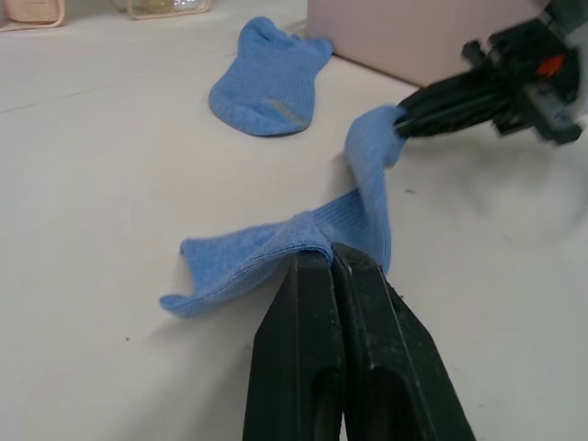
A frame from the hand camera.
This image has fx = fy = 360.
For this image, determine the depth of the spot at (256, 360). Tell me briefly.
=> Maybe 62 mm.
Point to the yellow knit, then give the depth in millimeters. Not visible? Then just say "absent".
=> absent
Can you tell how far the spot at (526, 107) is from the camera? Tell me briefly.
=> Close to 213 mm.
